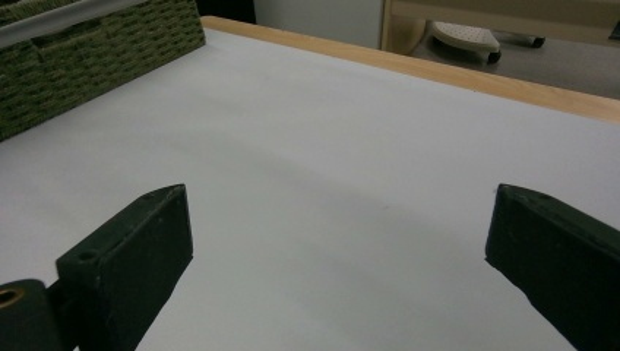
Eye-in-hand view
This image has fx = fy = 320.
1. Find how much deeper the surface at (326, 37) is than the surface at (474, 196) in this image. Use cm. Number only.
131.2
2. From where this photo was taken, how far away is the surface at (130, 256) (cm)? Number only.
6.6
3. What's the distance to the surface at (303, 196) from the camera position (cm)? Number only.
27.5
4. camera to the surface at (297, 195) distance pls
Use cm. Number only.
27.7
